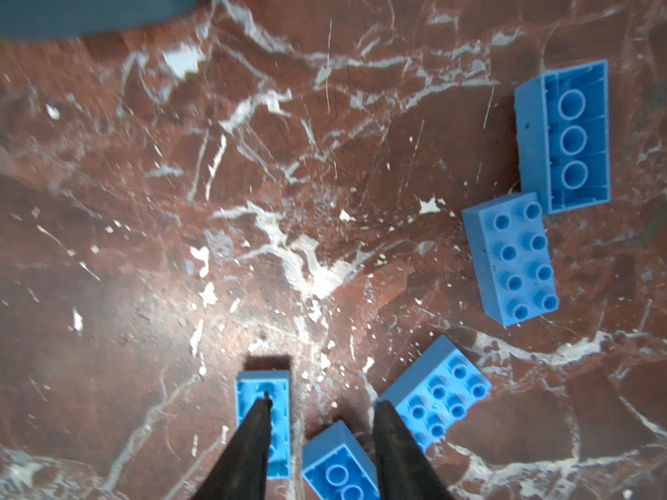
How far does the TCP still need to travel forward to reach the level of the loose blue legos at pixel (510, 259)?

6.8cm

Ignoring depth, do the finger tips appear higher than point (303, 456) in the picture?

yes

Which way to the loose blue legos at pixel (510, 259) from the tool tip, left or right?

right

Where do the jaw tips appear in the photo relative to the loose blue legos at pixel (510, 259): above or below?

below

